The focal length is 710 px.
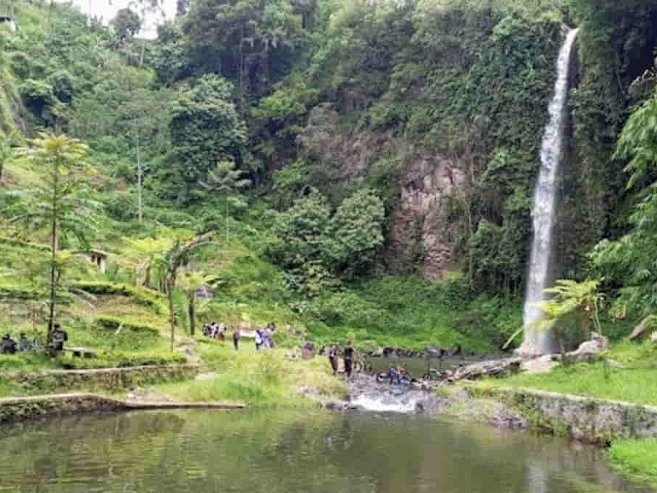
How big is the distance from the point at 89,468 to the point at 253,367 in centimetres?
982

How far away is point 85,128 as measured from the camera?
54.4 meters

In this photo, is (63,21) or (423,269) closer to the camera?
(423,269)

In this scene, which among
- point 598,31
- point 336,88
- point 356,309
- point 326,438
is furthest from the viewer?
point 336,88

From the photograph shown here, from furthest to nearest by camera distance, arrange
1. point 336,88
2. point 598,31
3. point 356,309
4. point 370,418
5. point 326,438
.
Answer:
point 336,88 > point 356,309 > point 598,31 > point 370,418 > point 326,438

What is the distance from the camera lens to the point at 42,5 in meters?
79.1

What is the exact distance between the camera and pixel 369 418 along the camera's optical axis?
17040mm

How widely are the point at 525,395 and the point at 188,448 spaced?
29.2 ft

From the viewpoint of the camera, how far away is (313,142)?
48.1 metres

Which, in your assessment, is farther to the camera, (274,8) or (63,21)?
(63,21)

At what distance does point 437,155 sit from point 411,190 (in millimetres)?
2603

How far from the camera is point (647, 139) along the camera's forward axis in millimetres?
17105

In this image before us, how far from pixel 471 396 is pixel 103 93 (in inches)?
1824

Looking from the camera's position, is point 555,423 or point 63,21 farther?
point 63,21

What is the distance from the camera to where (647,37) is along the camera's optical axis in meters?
32.6

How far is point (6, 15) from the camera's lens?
67.6 meters

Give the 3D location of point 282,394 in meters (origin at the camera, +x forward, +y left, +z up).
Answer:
(19.17, 1.23, -3.99)

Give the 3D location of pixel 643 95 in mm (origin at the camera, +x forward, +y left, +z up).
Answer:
(30183, -13206, 6338)

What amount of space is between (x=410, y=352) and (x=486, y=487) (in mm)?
25018

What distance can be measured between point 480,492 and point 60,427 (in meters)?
8.39

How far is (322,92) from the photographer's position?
5066cm

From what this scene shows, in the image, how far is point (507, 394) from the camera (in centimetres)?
1816

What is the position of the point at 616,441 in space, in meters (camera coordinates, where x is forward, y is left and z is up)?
(13.90, -5.57, -3.77)
